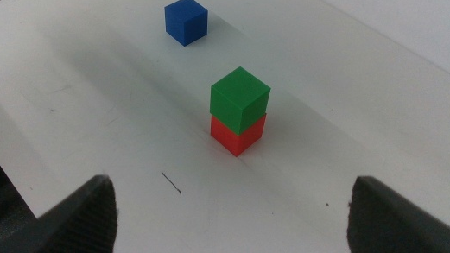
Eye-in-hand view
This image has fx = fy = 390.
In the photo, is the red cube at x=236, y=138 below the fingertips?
No.
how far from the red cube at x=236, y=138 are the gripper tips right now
Distance from the claw tips to the red cube at x=236, y=138 is estimated at 37.1 centimetres.
